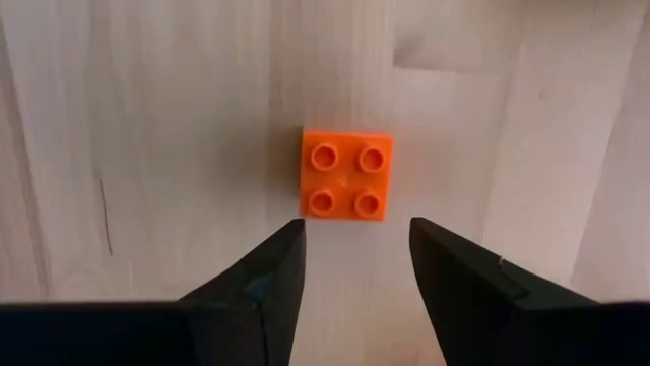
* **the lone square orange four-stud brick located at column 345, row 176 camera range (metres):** 0.114
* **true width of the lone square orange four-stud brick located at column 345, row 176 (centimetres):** 3.1
